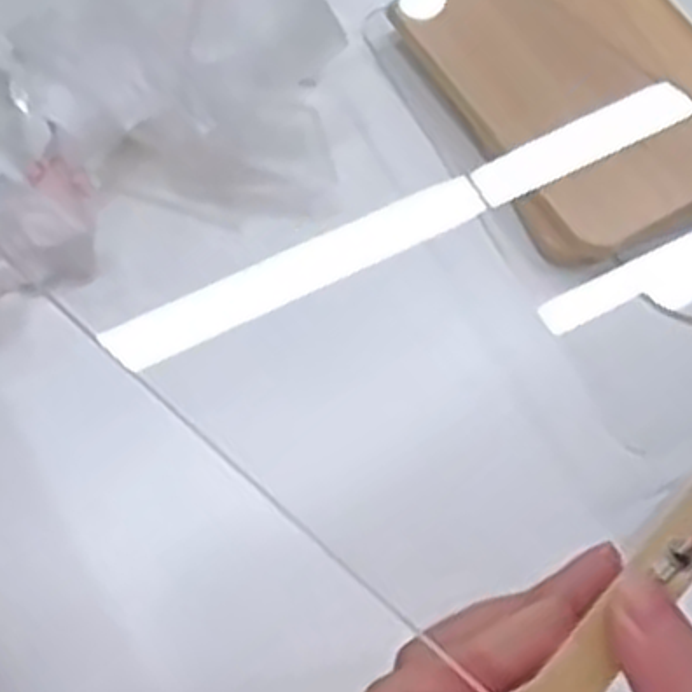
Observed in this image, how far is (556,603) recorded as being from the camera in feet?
0.900

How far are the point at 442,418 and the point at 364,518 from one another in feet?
0.212

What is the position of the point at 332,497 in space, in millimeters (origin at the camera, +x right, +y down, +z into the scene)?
(-7, 75, 648)

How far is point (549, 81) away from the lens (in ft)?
2.269

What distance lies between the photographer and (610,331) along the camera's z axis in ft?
2.163

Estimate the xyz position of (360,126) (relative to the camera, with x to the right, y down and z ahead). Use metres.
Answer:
(0.008, -0.119, 0.703)

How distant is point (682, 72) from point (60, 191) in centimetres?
34.2

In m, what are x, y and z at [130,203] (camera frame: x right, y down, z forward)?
(-0.111, -0.074, 0.666)

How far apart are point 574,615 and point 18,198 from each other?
1.434 ft

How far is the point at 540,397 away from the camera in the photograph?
0.659 meters

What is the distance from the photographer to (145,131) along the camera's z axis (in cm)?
66.3

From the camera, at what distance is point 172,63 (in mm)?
669

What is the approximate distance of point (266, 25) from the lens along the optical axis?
66.6 cm

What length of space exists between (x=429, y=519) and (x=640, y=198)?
0.193 m

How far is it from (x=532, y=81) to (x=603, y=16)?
0.242ft

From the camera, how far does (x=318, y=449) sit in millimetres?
654

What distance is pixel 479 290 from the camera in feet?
2.192

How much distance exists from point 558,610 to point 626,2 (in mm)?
533
